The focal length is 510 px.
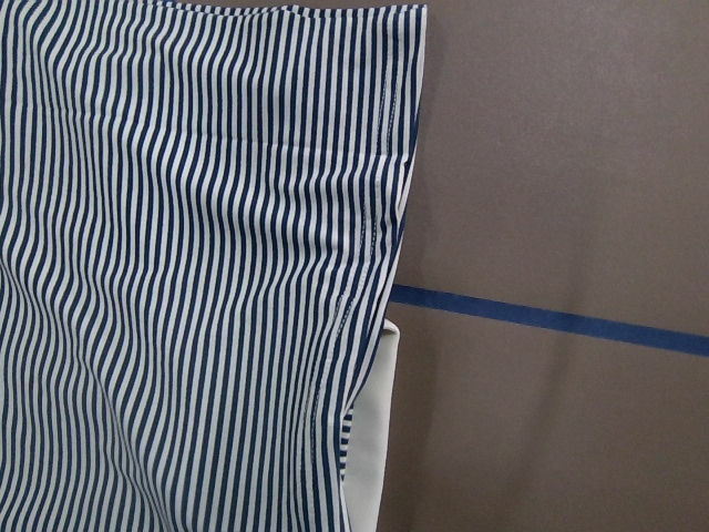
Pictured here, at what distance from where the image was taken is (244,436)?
28.0 cm

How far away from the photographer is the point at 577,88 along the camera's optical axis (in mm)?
271

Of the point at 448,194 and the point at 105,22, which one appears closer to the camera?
the point at 448,194

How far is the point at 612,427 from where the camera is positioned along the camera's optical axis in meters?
0.261

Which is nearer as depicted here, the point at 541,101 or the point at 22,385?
the point at 541,101

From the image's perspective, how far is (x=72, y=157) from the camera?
0.992 feet

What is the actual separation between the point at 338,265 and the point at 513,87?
0.134m

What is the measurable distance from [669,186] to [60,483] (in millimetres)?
373

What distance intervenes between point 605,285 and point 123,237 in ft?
0.874

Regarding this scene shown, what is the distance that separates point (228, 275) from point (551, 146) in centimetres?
18.8

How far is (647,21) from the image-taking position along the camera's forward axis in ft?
0.882

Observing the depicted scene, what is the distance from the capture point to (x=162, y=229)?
29.3 cm

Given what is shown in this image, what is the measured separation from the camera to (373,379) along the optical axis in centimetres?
27.1

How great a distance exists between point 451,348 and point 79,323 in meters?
0.212

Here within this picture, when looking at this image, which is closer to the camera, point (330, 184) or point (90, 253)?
point (330, 184)

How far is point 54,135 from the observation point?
1.003 ft

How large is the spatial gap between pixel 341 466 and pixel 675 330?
7.25 inches

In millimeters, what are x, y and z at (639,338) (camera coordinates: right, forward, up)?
(145, 261, -38)

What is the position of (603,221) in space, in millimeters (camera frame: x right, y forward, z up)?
(129, 266, 22)

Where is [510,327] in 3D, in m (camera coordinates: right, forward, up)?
(0.081, 0.269, -0.033)

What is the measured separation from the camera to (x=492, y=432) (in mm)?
268
